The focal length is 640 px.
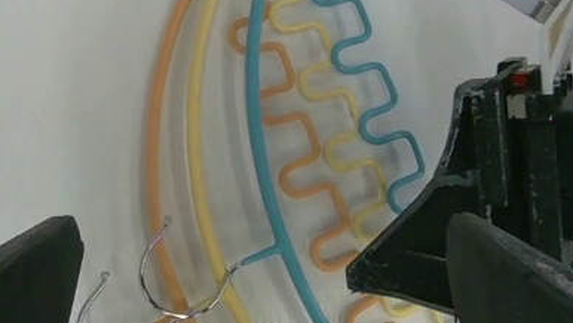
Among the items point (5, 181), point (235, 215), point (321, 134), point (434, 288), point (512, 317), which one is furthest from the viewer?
point (321, 134)

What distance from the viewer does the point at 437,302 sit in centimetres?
29.3

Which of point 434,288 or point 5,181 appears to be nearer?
point 434,288

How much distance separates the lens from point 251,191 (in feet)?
1.261

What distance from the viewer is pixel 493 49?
17.86 inches

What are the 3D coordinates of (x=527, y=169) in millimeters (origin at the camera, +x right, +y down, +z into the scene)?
(93, 3, 249)

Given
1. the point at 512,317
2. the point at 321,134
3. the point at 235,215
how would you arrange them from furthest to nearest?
the point at 321,134 > the point at 235,215 > the point at 512,317

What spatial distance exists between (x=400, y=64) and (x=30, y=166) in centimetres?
24.1

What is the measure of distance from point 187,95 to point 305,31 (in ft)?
0.297

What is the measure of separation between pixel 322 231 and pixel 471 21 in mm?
188

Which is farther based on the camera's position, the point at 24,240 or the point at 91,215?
the point at 91,215

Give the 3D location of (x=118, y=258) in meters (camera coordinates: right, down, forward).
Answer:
(-0.094, 0.054, 0.356)

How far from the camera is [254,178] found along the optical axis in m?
0.386

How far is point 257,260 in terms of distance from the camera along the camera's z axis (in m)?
0.359

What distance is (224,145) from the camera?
38.5 centimetres

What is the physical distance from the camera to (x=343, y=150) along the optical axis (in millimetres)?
406

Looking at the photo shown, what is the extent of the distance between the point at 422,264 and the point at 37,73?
23.6cm

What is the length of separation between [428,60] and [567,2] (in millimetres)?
183

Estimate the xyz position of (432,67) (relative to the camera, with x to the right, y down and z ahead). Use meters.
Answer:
(0.099, -0.064, 0.437)

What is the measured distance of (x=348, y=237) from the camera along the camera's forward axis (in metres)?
0.397

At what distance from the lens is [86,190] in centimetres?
35.8

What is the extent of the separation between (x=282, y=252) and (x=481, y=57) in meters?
0.205
